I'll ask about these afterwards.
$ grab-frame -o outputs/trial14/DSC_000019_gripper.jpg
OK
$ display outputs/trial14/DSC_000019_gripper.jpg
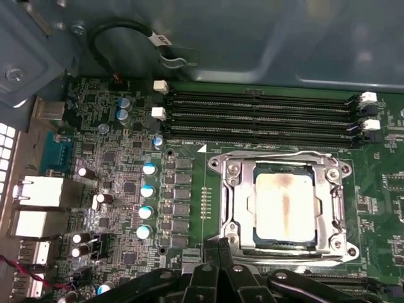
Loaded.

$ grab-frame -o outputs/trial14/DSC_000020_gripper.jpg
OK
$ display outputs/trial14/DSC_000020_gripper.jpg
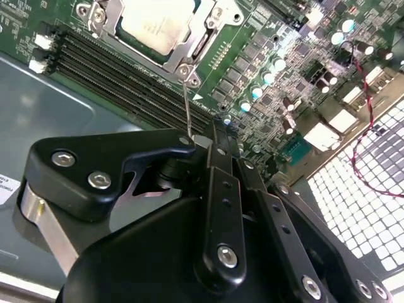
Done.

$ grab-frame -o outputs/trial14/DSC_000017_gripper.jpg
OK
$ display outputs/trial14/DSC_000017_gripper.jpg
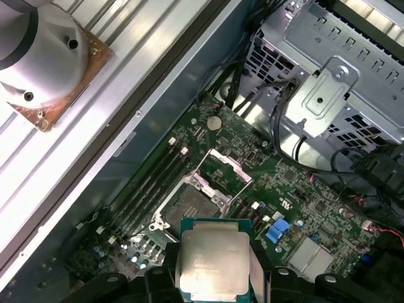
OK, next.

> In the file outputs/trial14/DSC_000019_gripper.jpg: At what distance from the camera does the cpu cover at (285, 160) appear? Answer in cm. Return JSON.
{"answer_cm": 18}
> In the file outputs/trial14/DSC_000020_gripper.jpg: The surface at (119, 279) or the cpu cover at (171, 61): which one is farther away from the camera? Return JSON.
{"answer": "cpu cover at (171, 61)"}
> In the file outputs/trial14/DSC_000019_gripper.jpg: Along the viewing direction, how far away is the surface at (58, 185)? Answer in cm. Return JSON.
{"answer_cm": 14}
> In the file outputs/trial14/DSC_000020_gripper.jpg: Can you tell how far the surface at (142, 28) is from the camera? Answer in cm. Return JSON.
{"answer_cm": 17}
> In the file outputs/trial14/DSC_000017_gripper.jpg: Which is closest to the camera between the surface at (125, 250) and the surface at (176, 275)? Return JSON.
{"answer": "surface at (176, 275)"}
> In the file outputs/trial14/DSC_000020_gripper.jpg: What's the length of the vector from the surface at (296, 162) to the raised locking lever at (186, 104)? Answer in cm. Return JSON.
{"answer_cm": 11}
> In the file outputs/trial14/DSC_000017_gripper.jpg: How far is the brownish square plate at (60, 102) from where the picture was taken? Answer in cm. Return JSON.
{"answer_cm": 36}
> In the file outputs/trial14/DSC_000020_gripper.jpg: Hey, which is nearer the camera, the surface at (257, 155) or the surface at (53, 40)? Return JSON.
{"answer": "surface at (53, 40)"}
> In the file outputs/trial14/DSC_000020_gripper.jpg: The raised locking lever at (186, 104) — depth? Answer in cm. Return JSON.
{"answer_cm": 21}
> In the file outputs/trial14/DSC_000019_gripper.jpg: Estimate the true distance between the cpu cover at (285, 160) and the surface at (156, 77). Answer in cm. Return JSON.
{"answer_cm": 11}
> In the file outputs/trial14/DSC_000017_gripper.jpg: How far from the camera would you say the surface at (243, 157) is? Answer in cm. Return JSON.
{"answer_cm": 34}
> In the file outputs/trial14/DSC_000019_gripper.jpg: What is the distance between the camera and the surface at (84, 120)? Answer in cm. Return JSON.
{"answer_cm": 18}
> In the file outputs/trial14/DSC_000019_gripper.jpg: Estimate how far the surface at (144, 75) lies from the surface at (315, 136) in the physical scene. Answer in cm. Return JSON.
{"answer_cm": 13}
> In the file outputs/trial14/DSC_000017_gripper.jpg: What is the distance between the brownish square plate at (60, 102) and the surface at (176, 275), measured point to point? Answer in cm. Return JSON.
{"answer_cm": 33}
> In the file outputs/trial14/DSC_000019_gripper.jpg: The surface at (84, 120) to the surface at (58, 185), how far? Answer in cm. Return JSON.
{"answer_cm": 6}
